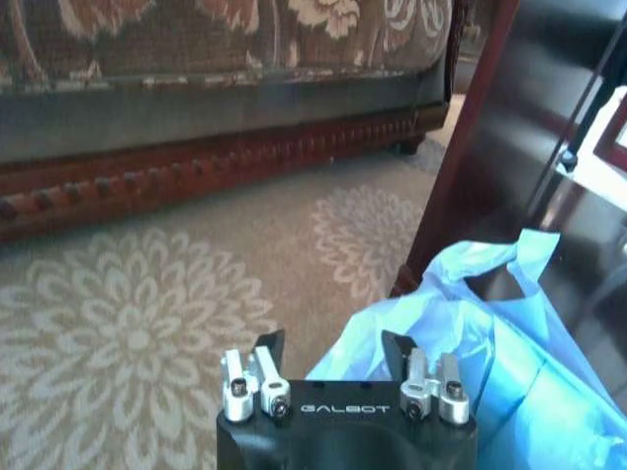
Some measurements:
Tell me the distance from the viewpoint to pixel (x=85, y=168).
49.9 centimetres
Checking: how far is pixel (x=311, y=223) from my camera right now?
82.6 centimetres
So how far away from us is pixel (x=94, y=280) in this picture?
56.1 centimetres
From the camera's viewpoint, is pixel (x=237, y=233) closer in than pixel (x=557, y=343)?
nope
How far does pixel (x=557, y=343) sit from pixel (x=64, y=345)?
61.2 centimetres
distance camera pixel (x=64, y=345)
47.6 centimetres
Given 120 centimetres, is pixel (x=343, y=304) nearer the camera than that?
yep
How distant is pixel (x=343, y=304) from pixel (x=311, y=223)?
21.8 centimetres
